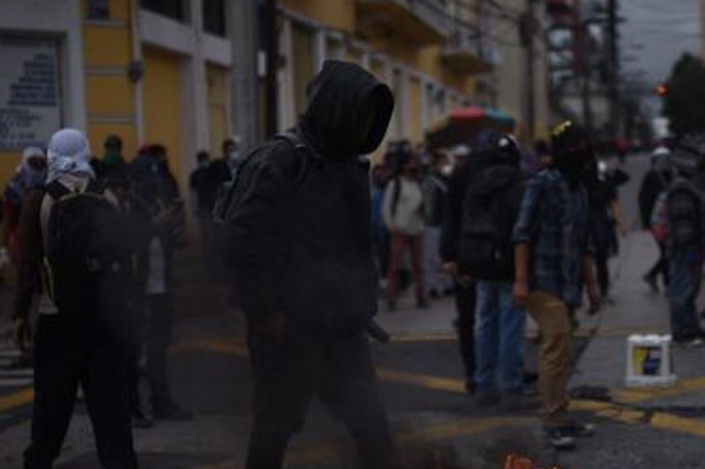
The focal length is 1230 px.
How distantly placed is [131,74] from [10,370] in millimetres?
7302

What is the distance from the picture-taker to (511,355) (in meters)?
8.14

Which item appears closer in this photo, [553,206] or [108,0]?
[553,206]

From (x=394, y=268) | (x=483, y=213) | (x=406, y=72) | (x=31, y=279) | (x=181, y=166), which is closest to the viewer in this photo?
(x=31, y=279)

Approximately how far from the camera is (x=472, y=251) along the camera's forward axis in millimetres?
8026

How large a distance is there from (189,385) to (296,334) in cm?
544

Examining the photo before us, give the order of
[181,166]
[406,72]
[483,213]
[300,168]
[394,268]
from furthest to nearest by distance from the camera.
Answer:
1. [406,72]
2. [181,166]
3. [394,268]
4. [483,213]
5. [300,168]

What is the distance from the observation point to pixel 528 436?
733 centimetres

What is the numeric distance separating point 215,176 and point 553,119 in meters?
66.7

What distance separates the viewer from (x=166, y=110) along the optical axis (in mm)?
19765

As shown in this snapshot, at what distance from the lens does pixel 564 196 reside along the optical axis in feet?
24.1

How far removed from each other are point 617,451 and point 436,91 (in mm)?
34302

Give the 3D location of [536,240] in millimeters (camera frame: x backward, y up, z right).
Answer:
(-7242, -31, 1089)

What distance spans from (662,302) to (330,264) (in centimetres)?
1049

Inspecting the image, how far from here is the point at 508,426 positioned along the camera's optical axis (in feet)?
25.2

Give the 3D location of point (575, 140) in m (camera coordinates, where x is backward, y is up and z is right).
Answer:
(-7.52, 0.58, 1.37)

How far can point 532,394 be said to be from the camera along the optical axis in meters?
8.68

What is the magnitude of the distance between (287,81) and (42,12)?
9053 millimetres

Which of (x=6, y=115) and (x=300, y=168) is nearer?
(x=300, y=168)

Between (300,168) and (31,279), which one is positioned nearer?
(300,168)

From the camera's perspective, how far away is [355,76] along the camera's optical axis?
15.0 feet

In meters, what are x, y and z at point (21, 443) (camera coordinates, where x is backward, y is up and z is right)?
(-8.01, -1.34, -2.10)

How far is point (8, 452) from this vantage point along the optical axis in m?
7.72
